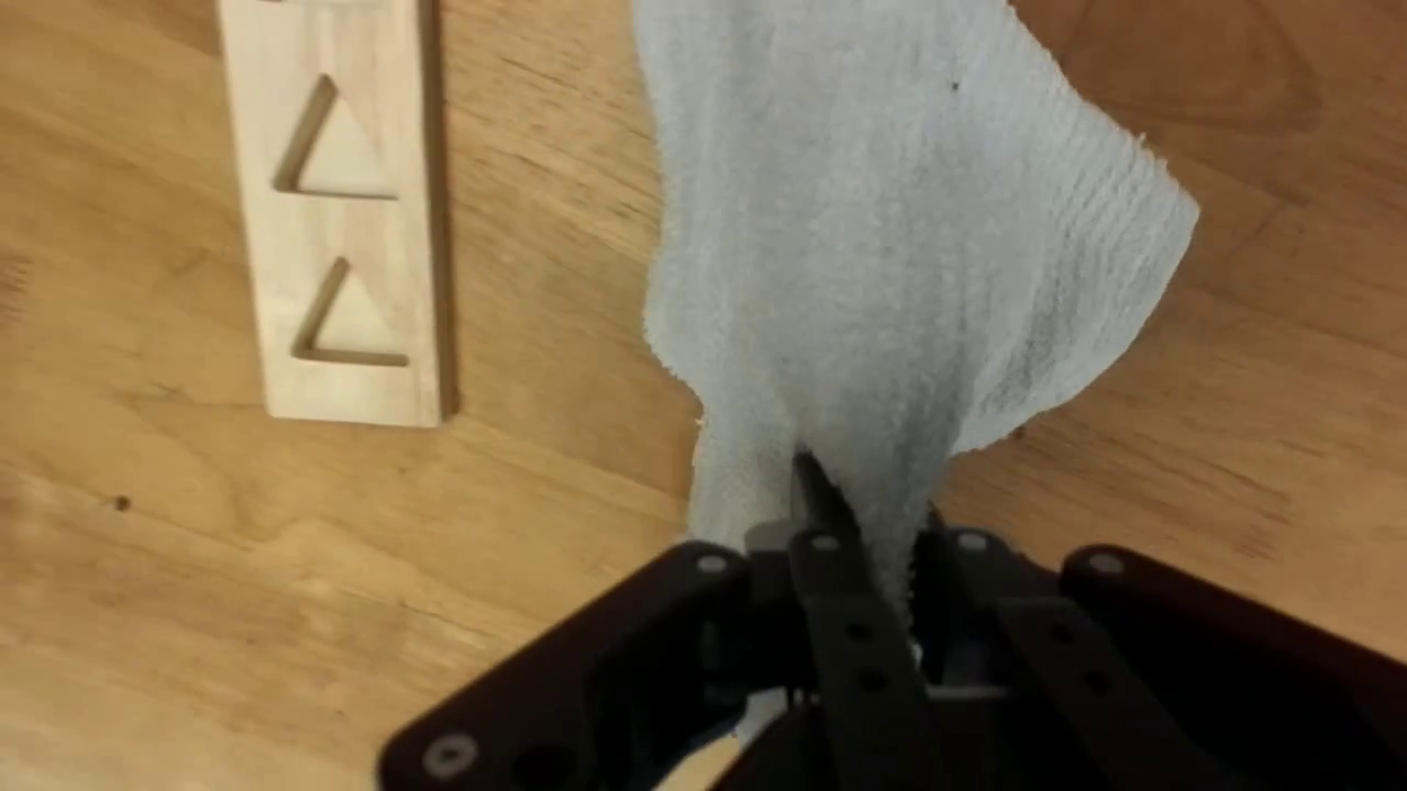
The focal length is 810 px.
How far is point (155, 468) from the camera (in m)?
0.270
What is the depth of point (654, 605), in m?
0.105
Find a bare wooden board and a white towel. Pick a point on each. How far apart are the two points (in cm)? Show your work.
Bare wooden board: at (334, 106), depth: about 22.8 cm
White towel: at (926, 234), depth: about 14.1 cm
Difference across the image: about 15.3 cm
Depth difference = 22.8 - 14.1 = 8.7 cm
Distance = sqrt(difference across the image^2 + depth difference^2) = sqrt(15.3^2 + 8.7^2) = 17.6 cm
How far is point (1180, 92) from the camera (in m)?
0.220
